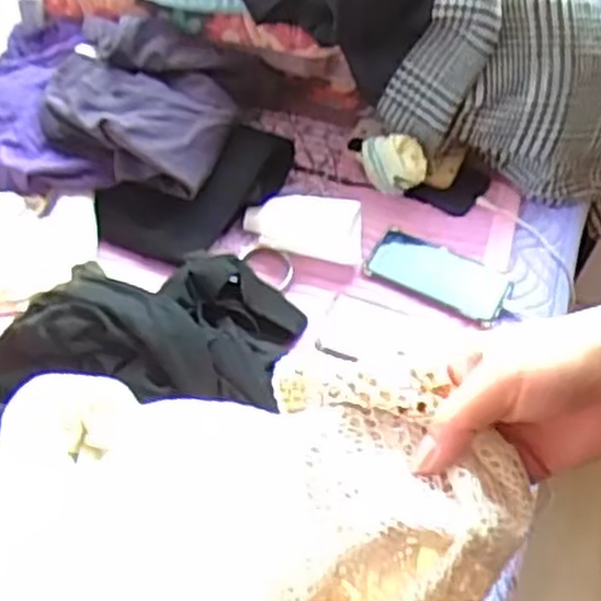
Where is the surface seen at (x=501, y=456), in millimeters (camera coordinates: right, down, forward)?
(89, 69, 368)

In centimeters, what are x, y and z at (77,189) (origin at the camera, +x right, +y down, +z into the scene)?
(-24.9, -12.4, 91.8)

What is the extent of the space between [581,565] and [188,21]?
0.903m

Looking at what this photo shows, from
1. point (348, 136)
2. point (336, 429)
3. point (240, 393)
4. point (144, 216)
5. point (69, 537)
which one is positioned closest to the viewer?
point (336, 429)

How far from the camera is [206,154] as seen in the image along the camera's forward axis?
94.8cm

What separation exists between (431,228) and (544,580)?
1.801 feet

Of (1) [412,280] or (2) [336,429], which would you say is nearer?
(2) [336,429]

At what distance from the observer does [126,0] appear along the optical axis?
1.004 meters

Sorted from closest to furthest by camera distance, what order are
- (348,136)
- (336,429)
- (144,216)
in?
(336,429) → (144,216) → (348,136)

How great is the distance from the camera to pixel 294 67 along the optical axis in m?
1.023

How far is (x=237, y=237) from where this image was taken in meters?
0.954

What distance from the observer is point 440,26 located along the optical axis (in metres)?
0.934

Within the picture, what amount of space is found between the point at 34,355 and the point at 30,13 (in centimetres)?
50.0

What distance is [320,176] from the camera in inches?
40.69

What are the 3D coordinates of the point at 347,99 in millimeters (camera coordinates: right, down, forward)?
(59, -257, 1079)

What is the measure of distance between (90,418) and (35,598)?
0.538 ft

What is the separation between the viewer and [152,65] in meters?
0.983

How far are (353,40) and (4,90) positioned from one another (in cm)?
40.2

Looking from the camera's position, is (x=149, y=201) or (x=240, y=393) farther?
(x=149, y=201)

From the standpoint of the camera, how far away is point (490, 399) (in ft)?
1.157

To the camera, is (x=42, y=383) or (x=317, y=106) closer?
(x=42, y=383)

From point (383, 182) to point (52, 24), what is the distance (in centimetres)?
46.2

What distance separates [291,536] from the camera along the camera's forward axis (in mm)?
387
